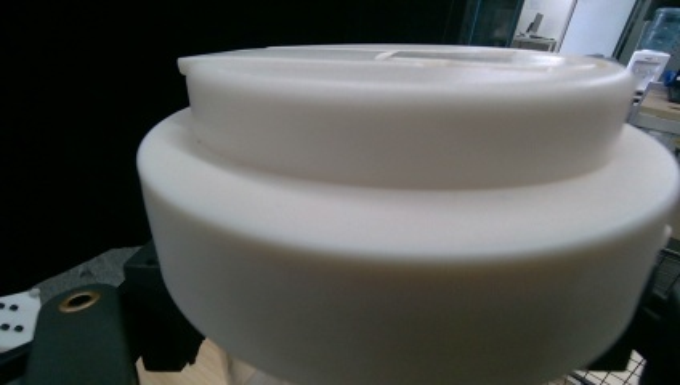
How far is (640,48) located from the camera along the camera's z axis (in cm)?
355.2

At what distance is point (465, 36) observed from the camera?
131.0cm

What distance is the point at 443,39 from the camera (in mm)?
1230
